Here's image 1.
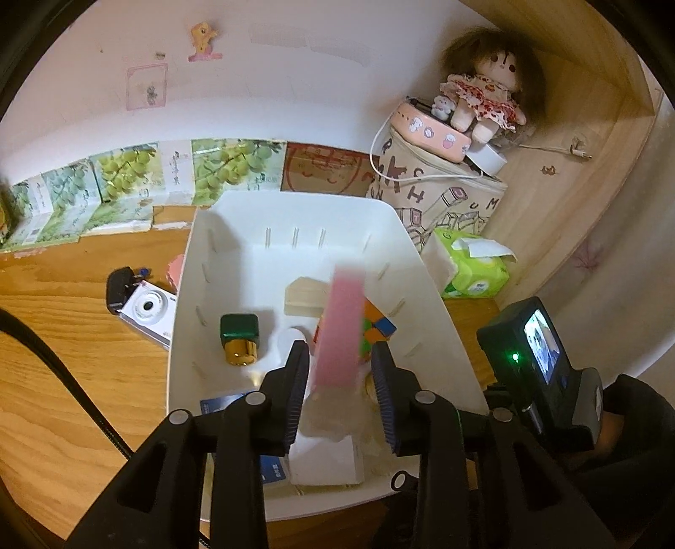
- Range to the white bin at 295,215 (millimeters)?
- 315 mm
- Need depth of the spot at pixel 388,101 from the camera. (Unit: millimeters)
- 335 mm
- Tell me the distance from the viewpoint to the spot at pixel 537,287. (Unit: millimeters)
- 316 mm
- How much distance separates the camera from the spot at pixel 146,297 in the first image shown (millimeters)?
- 226 mm
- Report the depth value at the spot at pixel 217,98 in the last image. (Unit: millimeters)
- 273 mm
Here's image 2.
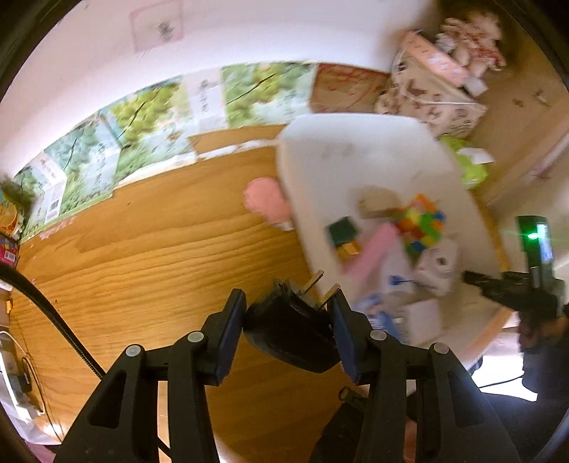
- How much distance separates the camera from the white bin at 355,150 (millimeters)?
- 309 mm
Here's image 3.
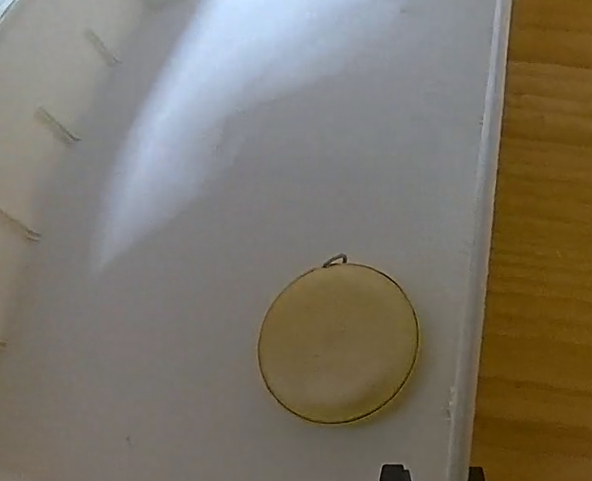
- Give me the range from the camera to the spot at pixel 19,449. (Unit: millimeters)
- 209 mm
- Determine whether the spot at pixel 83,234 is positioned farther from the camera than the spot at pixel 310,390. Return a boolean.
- True
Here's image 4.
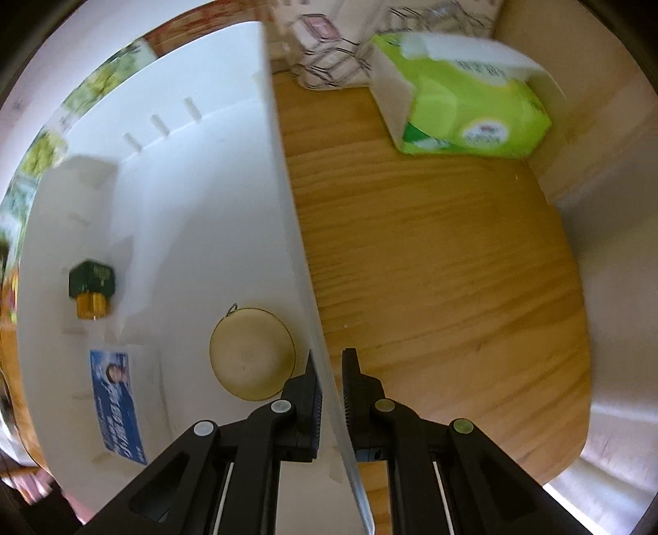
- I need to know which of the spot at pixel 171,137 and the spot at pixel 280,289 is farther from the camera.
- The spot at pixel 171,137
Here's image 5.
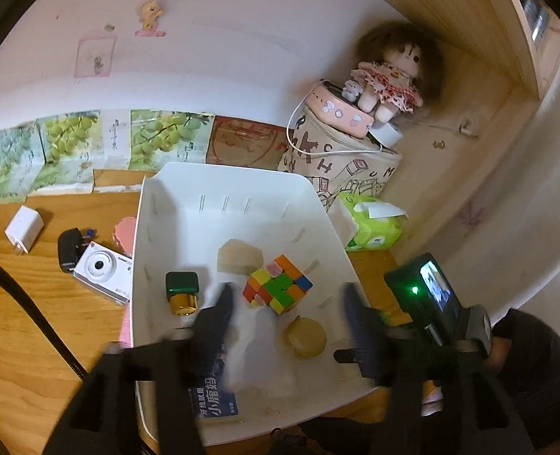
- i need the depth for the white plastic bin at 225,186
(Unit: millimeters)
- 337 mm
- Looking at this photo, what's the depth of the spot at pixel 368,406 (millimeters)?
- 231 mm
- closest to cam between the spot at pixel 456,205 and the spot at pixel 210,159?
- The spot at pixel 456,205
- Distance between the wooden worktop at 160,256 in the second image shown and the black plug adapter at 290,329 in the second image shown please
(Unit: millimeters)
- 215 mm
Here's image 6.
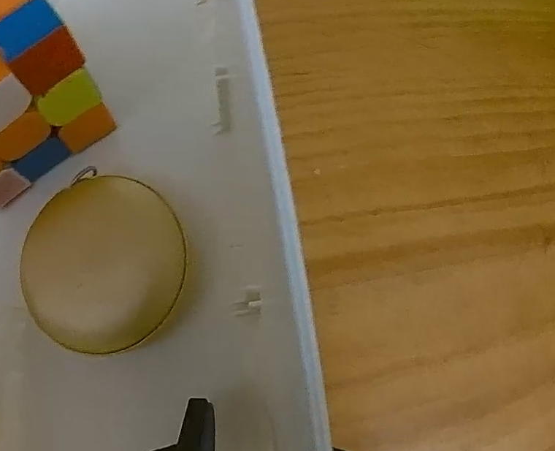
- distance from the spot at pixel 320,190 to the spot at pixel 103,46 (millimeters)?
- 99 mm
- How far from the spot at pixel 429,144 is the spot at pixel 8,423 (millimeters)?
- 183 mm
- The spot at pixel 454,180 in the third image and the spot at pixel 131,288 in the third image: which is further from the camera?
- The spot at pixel 131,288 in the third image
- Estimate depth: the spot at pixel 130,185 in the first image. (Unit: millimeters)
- 324 mm
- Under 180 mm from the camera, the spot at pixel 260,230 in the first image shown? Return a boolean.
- False
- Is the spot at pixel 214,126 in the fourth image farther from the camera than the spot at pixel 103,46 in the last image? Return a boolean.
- True
